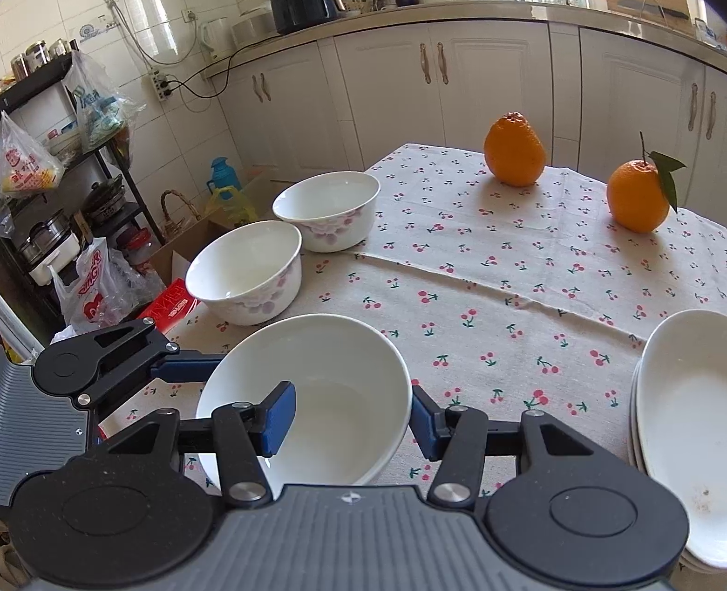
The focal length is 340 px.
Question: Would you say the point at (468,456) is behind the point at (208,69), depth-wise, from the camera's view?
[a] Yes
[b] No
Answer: b

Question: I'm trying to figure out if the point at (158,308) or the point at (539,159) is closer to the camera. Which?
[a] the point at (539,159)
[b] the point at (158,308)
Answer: a

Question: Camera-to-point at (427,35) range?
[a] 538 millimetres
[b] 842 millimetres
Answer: b

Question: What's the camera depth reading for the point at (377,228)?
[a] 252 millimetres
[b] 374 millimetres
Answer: b

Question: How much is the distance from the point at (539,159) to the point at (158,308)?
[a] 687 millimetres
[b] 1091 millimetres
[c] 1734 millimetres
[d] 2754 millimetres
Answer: a

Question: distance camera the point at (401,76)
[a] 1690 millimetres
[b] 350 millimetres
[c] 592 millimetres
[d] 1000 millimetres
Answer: d

